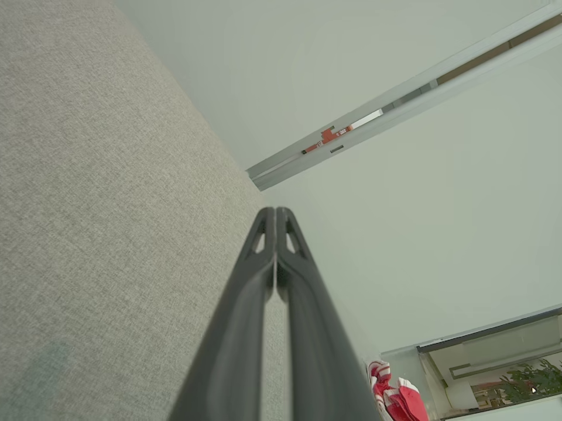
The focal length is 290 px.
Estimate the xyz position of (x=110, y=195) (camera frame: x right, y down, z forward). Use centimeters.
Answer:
(-12.4, -1.1, 20.1)

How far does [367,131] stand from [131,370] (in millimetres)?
686

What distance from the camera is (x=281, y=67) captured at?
0.637 metres

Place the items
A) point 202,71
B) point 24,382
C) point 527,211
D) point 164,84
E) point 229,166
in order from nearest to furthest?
1. point 24,382
2. point 164,84
3. point 229,166
4. point 202,71
5. point 527,211

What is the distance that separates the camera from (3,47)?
17.1cm

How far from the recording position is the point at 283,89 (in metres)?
0.662

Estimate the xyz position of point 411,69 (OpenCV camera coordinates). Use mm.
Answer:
(290, -314, 630)

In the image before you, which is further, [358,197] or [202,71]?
[358,197]

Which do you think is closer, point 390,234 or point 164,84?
point 164,84

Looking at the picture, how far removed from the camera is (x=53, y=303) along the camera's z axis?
146mm

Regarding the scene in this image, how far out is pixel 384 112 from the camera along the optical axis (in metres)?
0.684

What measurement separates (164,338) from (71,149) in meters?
0.147

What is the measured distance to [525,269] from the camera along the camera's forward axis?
87.4cm

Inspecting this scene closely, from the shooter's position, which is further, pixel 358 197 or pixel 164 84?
pixel 358 197

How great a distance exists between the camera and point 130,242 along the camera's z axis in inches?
7.91

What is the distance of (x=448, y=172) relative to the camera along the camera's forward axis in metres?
0.751

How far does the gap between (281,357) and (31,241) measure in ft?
0.845

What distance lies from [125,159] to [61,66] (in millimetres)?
87

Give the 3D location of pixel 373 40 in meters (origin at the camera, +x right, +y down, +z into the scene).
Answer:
(0.199, -0.366, 0.601)

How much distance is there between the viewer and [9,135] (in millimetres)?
154

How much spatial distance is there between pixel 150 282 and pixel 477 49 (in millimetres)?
752

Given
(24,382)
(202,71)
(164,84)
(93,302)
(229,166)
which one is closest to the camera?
(24,382)

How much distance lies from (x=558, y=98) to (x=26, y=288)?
933 millimetres
